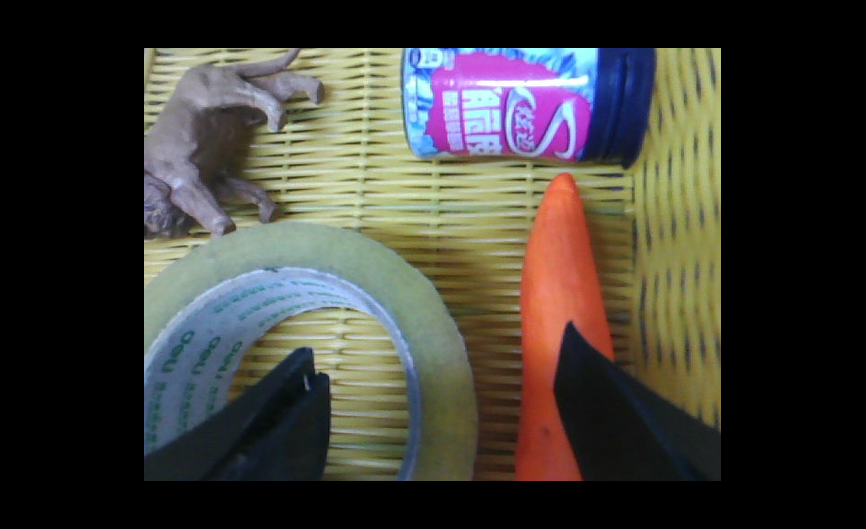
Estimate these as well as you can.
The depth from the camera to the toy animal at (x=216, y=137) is seven inches.
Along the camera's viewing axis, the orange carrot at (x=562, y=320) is six inches out.
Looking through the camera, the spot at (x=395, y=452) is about seven inches away.
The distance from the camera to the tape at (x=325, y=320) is seven inches.
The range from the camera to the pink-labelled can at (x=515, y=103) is six inches.
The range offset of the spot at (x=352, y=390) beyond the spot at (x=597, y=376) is three inches.
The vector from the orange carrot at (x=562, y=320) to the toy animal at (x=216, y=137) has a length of six inches.
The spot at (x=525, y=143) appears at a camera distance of six inches.
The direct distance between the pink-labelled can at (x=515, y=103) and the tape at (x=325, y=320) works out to four inches.
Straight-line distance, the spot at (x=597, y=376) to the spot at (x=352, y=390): four inches.
